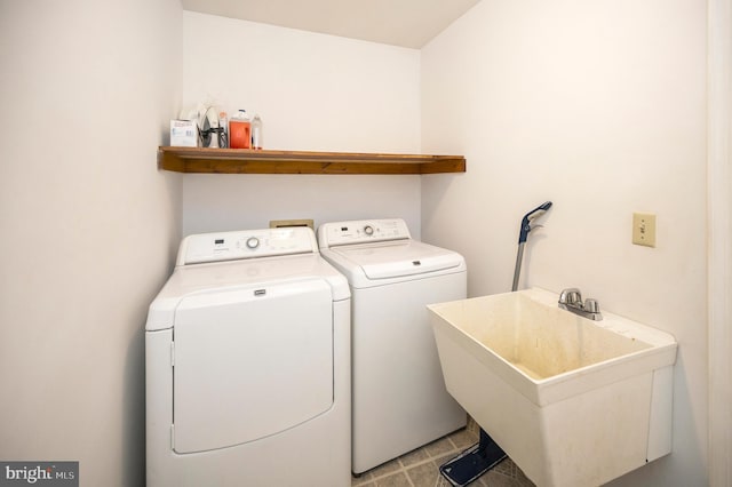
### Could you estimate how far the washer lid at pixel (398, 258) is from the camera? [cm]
Approx. 166 cm

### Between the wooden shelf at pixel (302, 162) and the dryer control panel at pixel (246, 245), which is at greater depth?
The wooden shelf

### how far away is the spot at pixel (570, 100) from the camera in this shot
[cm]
Approx. 140 cm

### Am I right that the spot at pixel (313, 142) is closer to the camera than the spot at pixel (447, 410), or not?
No

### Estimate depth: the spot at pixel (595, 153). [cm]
Approx. 132 cm

